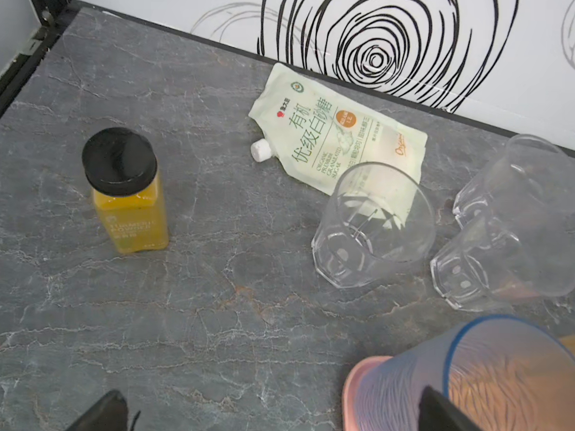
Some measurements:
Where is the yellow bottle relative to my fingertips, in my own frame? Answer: left 93 millimetres, up 20 millimetres and forward 138 millimetres
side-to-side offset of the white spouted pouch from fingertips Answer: right 63 millimetres
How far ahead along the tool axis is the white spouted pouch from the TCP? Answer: 320 millimetres
